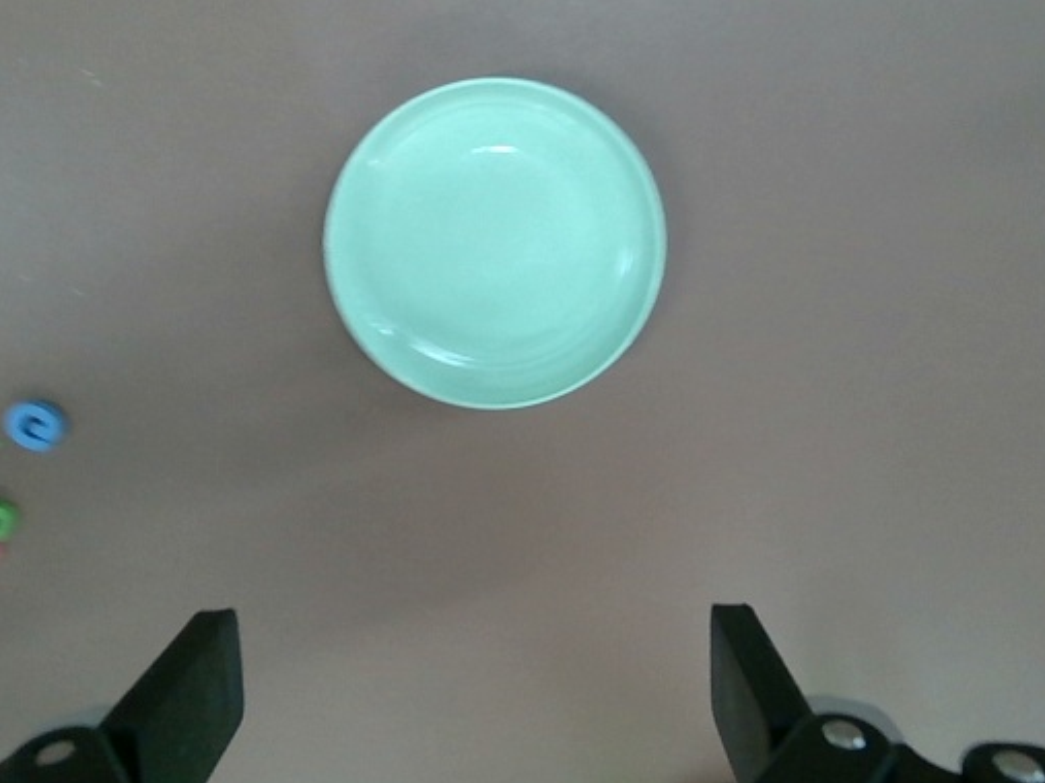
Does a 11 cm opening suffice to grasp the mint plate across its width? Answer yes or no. No
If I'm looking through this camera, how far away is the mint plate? 48.9 cm
